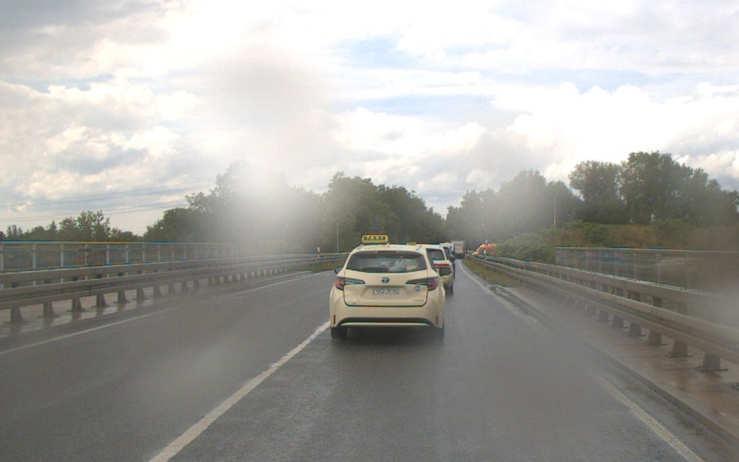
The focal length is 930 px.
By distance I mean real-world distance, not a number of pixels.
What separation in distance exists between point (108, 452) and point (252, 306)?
48.3 feet

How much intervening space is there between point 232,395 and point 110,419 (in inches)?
62.0

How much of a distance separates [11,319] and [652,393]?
11389 mm

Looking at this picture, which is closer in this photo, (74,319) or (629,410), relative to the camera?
(629,410)

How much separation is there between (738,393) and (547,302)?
13301mm

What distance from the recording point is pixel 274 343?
45.9ft

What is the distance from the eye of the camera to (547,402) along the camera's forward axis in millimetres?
8715

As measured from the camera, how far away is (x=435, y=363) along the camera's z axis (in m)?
11.5

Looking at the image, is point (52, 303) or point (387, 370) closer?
point (387, 370)

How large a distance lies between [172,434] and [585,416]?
3.50m

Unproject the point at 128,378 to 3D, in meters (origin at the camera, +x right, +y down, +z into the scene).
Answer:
(-2.63, 1.54, 10.48)

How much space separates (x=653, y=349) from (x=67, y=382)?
23.9 feet

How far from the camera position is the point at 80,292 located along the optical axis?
18271mm

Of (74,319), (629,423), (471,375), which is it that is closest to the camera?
(629,423)

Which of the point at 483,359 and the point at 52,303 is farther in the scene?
the point at 52,303

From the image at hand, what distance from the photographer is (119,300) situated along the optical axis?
21.6m

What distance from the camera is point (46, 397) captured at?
30.7ft

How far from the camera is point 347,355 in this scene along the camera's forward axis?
12648mm

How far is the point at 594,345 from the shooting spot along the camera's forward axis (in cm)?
1354

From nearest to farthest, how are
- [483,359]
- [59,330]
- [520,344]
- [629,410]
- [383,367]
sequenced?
[629,410]
[383,367]
[483,359]
[520,344]
[59,330]

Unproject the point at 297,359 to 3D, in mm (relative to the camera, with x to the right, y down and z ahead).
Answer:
(-940, 1602, 12323)

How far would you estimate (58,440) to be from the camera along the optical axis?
729cm

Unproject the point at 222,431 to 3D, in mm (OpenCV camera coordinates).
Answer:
(-1167, 1529, 7581)
